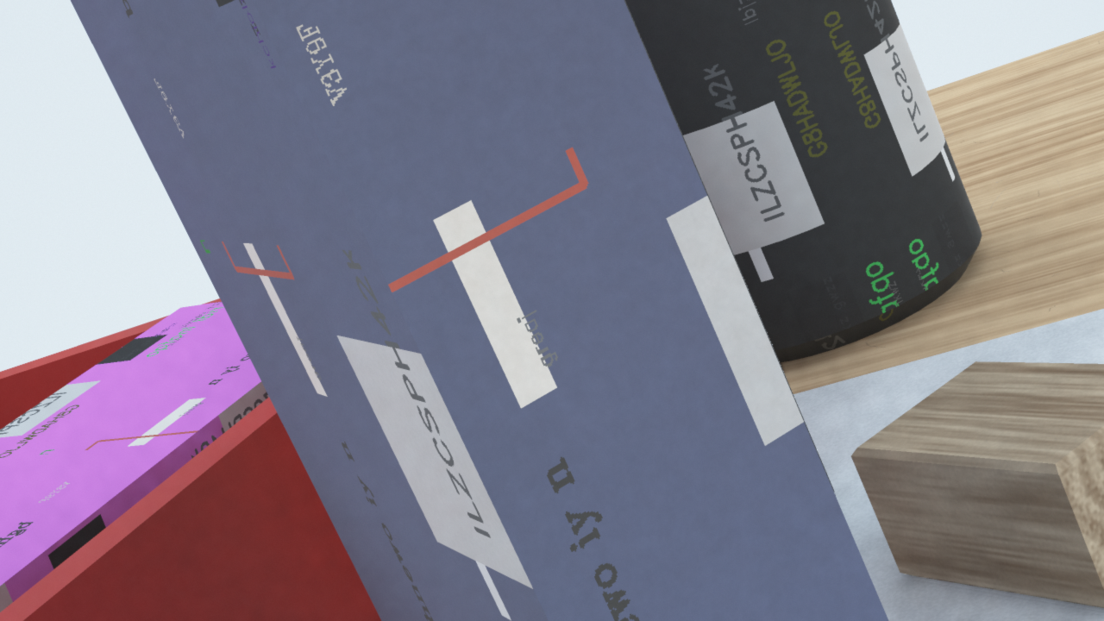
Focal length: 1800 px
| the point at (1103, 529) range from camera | 291 mm |
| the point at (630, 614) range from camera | 208 mm |
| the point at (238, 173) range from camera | 229 mm |
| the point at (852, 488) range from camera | 384 mm |
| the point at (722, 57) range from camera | 450 mm |
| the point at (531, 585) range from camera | 203 mm |
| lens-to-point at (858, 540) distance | 359 mm |
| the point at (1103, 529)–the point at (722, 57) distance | 193 mm |
